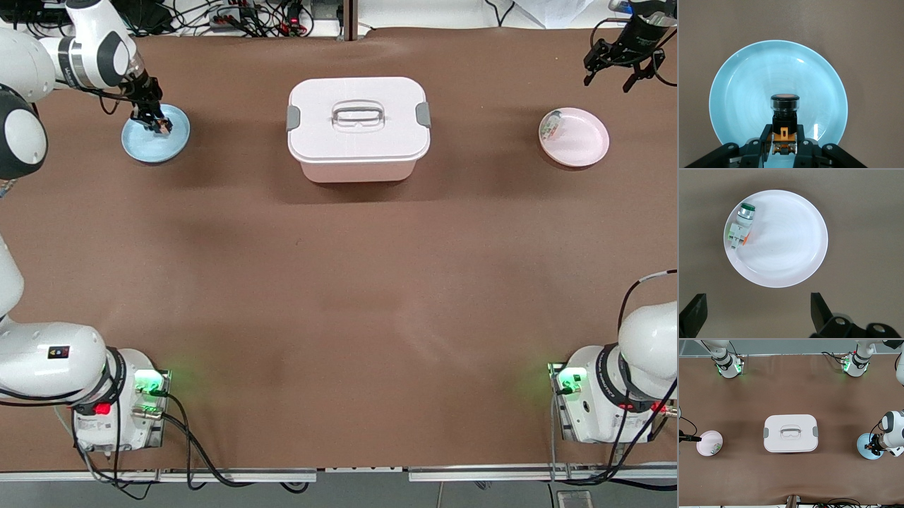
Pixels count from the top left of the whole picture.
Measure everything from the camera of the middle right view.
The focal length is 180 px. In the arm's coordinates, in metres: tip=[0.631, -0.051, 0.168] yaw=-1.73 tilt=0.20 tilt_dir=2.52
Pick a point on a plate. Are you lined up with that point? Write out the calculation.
Plate: pixel (788, 249)
Going straight down, the gripper lands at: (771, 237)
Error right in the image ≈ 0.030 m
Error up in the image ≈ -0.024 m
Image right, in the arm's axes = (cos(yaw), sin(yaw)) = (cos(-1.73), sin(-1.73)) = (-0.159, -0.987)
Image up, in the arm's axes = (-sin(yaw), cos(yaw)) = (0.987, -0.159)
Move = error right * image right + error up * image up = 0.030 * (-0.159, -0.987) + (-0.024) * (0.987, -0.159) = (-0.028, -0.026) m
Target = tip + move = (0.631, -0.051) + (-0.028, -0.026) = (0.603, -0.077) m
Distance to move = sqrt((-0.028)^2 + (-0.026)^2) = 0.038 m
Lined up (within 0.02 m)? 0.038 >= 0.02, so no
